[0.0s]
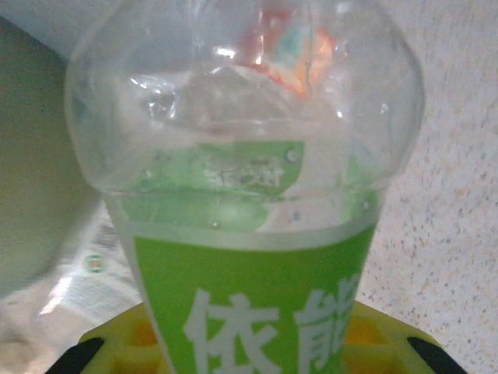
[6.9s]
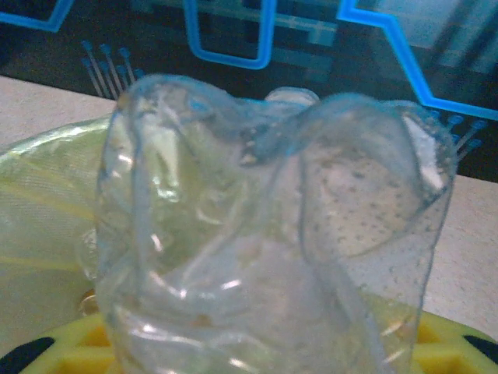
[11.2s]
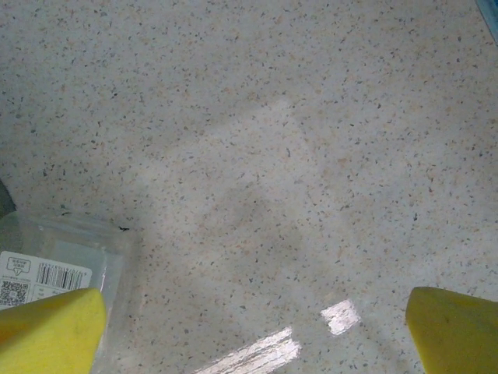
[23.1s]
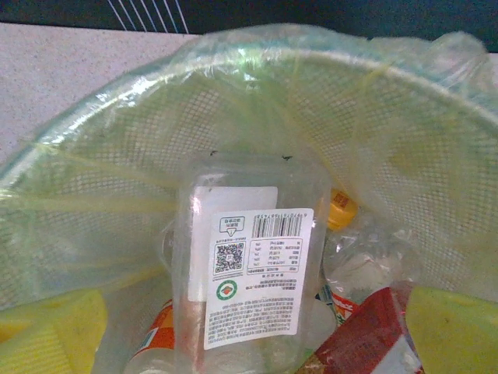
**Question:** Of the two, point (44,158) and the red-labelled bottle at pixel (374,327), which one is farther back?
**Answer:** the red-labelled bottle at pixel (374,327)

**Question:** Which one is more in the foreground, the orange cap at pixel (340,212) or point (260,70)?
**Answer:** point (260,70)

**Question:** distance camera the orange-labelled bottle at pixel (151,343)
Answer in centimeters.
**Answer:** 21.7 cm

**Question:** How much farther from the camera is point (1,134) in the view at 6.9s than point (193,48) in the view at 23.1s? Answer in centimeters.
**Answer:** 45.9 cm

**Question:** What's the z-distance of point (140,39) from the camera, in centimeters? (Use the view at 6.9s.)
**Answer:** 50.7 cm

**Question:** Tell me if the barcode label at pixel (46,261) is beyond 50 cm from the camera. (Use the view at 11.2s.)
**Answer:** no

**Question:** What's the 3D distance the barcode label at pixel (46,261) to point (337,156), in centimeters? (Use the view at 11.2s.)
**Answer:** 22.5 cm

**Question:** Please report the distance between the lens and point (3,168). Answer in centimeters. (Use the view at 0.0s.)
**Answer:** 14.7 cm

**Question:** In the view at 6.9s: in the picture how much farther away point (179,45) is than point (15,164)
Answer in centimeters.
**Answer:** 26.5 cm

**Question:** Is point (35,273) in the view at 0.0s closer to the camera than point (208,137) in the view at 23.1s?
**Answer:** no

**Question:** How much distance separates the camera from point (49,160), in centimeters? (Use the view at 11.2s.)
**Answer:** 25.0 cm

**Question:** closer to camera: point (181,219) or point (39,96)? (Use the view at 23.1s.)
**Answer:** point (181,219)

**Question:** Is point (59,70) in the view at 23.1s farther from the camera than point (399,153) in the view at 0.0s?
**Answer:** yes

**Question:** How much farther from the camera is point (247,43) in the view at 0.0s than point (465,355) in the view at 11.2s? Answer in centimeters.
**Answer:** 15.9 cm

